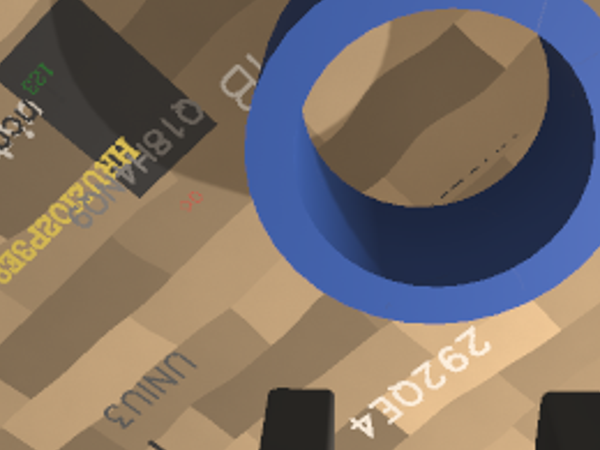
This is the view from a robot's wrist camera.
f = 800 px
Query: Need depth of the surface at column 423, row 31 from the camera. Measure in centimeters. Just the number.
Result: 23.1
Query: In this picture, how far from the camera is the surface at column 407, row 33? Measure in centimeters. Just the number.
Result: 23.2
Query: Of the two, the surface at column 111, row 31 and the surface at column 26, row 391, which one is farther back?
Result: surface at column 26, row 391
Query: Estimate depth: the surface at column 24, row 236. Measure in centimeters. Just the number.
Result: 26.9
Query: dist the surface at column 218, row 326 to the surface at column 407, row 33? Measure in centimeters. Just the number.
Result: 12.1
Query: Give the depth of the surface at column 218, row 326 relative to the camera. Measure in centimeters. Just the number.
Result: 28.3
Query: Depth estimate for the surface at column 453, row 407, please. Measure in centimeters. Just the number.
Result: 29.7
